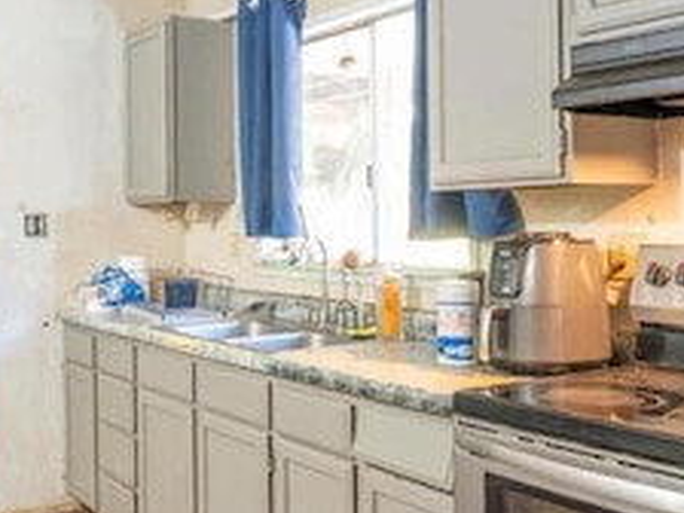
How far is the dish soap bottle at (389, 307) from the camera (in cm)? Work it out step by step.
Opposite edges: (390, 275), (390, 340)
Physical size ≈ 21.3 cm
Size in the image = 340 - 275 = 65 px
Focal length ≈ 970 px
Depth = focal length · physical size / size in the image = 970 · 21.3 / 65 = 317.9 cm
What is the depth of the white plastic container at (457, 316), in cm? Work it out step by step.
Opposite edges: (458, 277), (456, 365)
Physical size ≈ 22.9 cm
Size in the image = √((458 - 456)² + (365 - 277)²) = 88 px
Depth = focal length · physical size / size in the image = 970 · 22.9 / 88 = 252.4 cm
